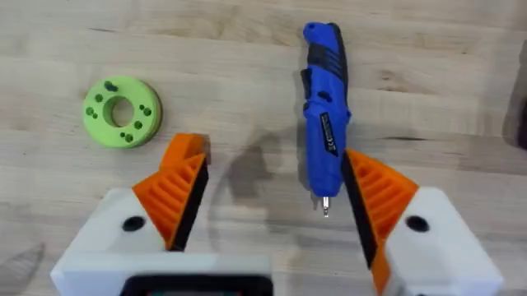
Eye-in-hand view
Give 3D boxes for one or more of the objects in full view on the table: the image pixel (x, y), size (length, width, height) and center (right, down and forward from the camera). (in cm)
blue electric screwdriver: [327, 113]; [21.8, 5.0, 4.5]; [7.3, -3.6, 35.6] cm
green round plastic disc: [99, 102]; [9.1, 8.5, 2.4]; [-17.0, -4.3, 37.0] cm

